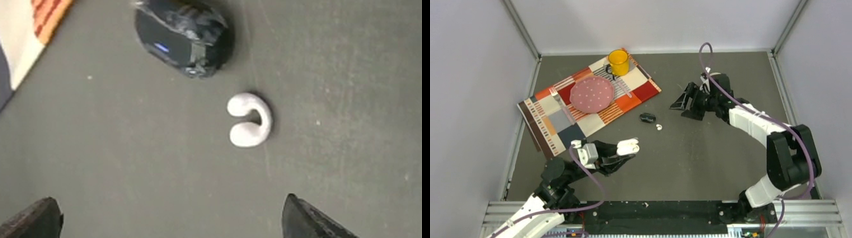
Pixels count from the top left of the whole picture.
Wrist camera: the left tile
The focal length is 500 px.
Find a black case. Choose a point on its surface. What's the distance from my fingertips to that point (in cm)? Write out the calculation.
Where the fingertips would meet: at (171, 206), depth ≈ 14.9 cm
Black case: at (183, 33), depth ≈ 25.6 cm
Forward = object depth - fingertip depth = 25.6 - 14.9 = 10.7 cm
Right of the fingertips ≈ 0.3 cm
Down from the fingertips ≈ -7.4 cm
Distance = √(forward² + right² + down²) = √(10.7² + 0.3² + (-7.4)²) = 13.0 cm
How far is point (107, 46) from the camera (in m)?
0.354
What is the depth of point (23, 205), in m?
0.550
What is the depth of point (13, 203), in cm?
57.3
